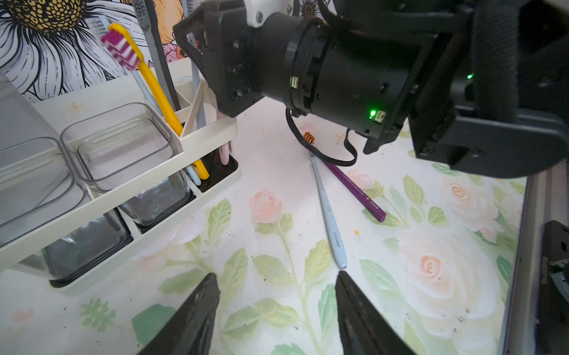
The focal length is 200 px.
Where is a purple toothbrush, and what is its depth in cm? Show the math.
Position in the image: (380, 215)
Endpoints: (327, 162), (384, 219)
Span in the image = √((384 − 327)² + (219 − 162)²) = 81 px
Physical span ≈ 11.7 cm
Distance = focal length × physical span ÷ span in the image = 200 × 11.7 ÷ 81 = 28.9 cm
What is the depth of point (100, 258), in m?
0.208
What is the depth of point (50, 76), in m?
0.366
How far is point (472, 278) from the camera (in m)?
0.251
